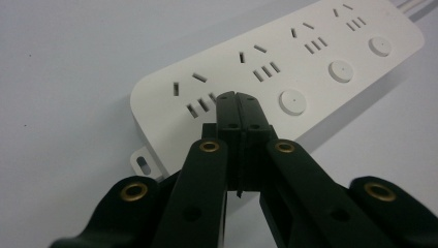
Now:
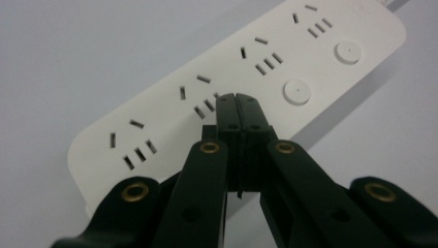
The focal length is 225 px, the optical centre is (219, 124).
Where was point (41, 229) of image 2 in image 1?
[77, 180]
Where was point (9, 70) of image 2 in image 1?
[49, 22]
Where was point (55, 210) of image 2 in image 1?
[92, 162]
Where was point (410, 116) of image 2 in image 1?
[420, 113]
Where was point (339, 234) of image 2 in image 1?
on the gripper
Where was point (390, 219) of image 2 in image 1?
on the gripper
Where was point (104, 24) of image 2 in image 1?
out of view
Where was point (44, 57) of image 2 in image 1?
[87, 16]
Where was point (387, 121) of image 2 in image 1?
[402, 115]
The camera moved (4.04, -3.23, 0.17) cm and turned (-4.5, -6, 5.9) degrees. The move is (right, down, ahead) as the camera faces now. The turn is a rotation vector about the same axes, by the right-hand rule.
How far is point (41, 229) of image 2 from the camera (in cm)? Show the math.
In image 1: (77, 180)
Lens distortion: small
With the camera's turn undone = (77, 180) rotated by (4.5, 6, -5.9) degrees = (115, 171)
Disparity in x = 115 - 41 = 74 px
Pixels from centre = 115 - 219 = -104 px
Depth = (focal length * move right - pixels from centre * move ahead) / disparity = (225 * 4.04 - (-104) * 0.17) / 74 = (909 - (-17.68)) / 74 = 926.68 / 74 = 12.5 cm
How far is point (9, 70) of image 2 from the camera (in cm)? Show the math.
In image 1: (49, 22)
Lens distortion: small
With the camera's turn undone = (49, 22) rotated by (4.5, 6, -5.9) degrees = (69, 25)
Disparity in x = 69 - 9 = 60 px
Pixels from centre = 69 - 219 = -150 px
Depth = (focal length * move right - pixels from centre * move ahead) / disparity = (225 * 4.04 - (-150) * 0.17) / 60 = (909 - (-25.5)) / 60 = 934.5 / 60 = 15.6 cm
